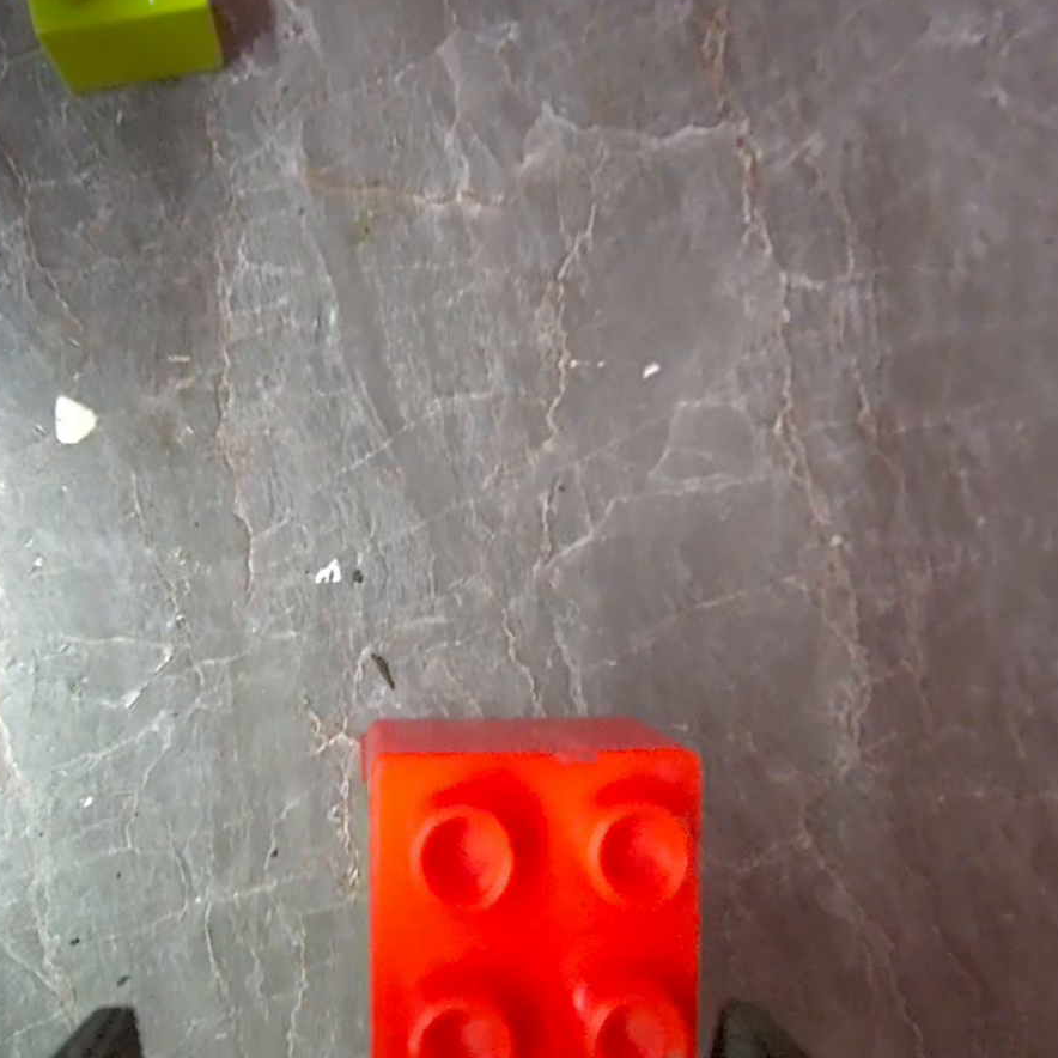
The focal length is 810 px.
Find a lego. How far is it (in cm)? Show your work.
Location: (533, 824)
Edge pixels: (372, 1030), (694, 1026)
Size in the image = sqrt((694 - 372)^2 + (1030 - 1026)^2) = 322 px
Actual size ≈ 3.0 cm
Depth = focal length * actual size / size in the image = 810 * 3.0 / 322 = 7.5 cm
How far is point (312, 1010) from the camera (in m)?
0.172
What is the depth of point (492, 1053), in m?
0.074
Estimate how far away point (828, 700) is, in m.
0.179
